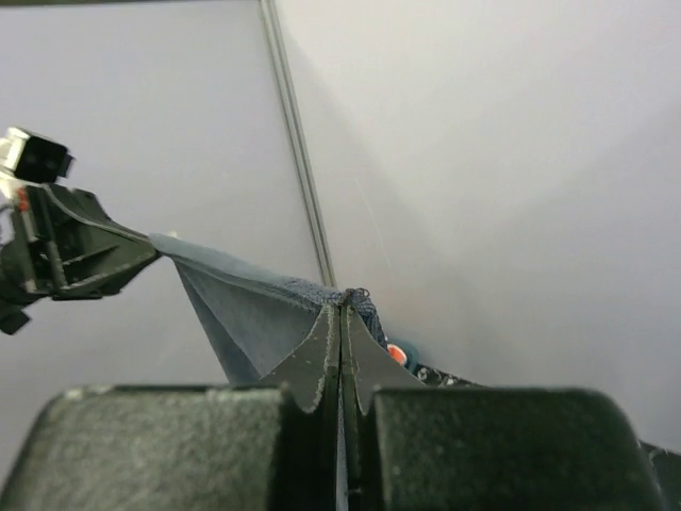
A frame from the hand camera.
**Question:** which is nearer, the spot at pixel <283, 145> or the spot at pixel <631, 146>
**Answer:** the spot at pixel <631, 146>

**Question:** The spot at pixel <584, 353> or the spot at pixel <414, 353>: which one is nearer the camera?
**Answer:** the spot at pixel <584, 353>

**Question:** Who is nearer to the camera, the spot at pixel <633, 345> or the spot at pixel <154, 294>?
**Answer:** the spot at pixel <633, 345>

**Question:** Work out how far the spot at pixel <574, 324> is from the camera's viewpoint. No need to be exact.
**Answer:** about 0.77 m

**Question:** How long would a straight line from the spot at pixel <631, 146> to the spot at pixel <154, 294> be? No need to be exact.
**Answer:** about 0.89 m

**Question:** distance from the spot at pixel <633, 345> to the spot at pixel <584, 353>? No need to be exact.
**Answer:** about 0.09 m

